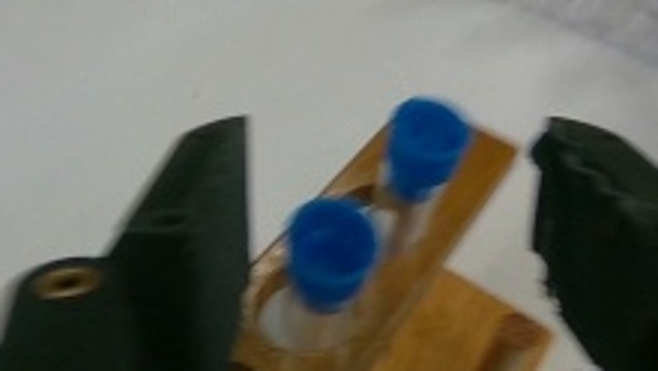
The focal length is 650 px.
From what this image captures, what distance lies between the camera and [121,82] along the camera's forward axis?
12.31 inches

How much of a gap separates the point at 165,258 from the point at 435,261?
0.299ft

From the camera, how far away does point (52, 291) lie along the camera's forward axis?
2.78 inches

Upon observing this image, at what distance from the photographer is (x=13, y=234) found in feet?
0.83

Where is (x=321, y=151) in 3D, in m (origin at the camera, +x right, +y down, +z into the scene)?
(-0.003, -0.016, 0.291)

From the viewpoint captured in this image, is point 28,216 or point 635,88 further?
point 635,88

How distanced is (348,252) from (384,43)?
25.0 centimetres

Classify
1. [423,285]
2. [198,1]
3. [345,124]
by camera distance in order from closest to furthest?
[423,285], [345,124], [198,1]

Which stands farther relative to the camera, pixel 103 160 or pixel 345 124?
pixel 345 124

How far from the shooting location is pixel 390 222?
150 mm

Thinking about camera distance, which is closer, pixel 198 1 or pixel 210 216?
pixel 210 216

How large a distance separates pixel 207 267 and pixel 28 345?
0.95 inches

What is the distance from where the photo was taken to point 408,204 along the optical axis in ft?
0.47

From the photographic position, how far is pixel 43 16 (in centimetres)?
34.2

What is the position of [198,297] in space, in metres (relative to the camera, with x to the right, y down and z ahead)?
(-0.016, 0.013, 0.079)

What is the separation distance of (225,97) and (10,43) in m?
0.12

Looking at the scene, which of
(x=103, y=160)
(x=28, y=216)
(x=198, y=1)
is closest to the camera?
(x=28, y=216)

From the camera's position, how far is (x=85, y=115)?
298 mm

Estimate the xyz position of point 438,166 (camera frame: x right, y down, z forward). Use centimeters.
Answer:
(2.2, -0.4, 13.0)

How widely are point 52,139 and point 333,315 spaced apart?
210mm

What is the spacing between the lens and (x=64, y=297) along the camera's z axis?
7.0cm

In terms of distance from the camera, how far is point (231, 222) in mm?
93

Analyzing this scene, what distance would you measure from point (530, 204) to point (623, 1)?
139mm
